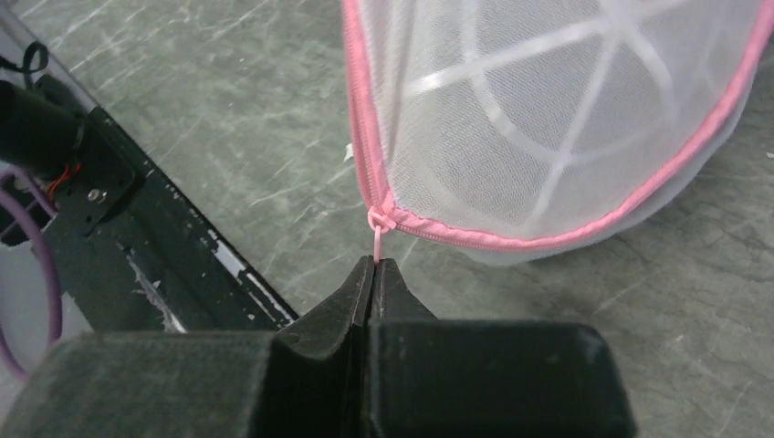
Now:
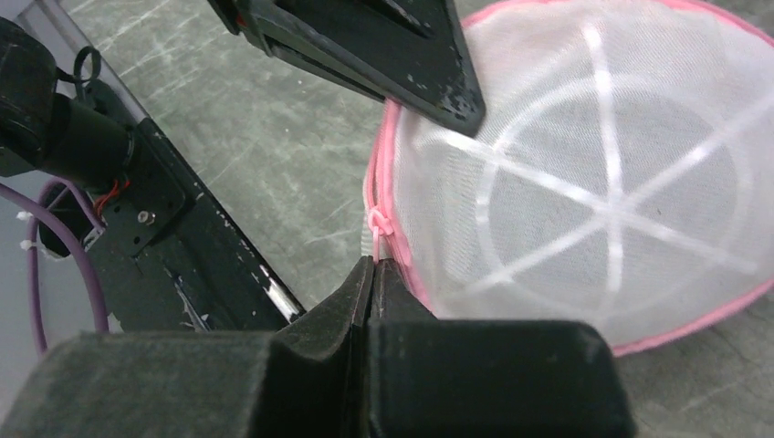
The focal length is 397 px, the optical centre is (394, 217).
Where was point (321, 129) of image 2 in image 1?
[262, 99]
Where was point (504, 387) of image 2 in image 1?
on the gripper
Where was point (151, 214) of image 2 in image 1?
[102, 193]
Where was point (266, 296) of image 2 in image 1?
[214, 257]
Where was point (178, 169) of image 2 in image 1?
[128, 150]
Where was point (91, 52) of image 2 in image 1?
[39, 48]
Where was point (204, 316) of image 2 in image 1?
[156, 282]
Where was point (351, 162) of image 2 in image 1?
[291, 127]
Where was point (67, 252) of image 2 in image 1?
[21, 240]
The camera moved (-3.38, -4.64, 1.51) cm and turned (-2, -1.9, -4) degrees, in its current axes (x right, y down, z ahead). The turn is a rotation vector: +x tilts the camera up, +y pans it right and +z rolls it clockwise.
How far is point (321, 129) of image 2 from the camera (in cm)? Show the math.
Match in image 1: (262, 99)
Lens distortion: small
With the camera's turn undone = (262, 99) rotated by (2, 1.9, 4) degrees = (284, 77)
Shift in y = 77 − 129 = -52 px
Pixels from centre = 77 − 217 = -140 px
Depth = (focal length × move down − pixels from centre × move ahead) / shift = (397 × (-4.64) − (-140) × 1.51) / (-52) = (-1842.08 − (-211.4)) / (-52) = -1630.68 / (-52) = 31.4 cm
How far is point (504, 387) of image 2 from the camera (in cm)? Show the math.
Match in image 1: it moves with the camera, so can't triangulate
Depth by eye ≈ 3.1 cm
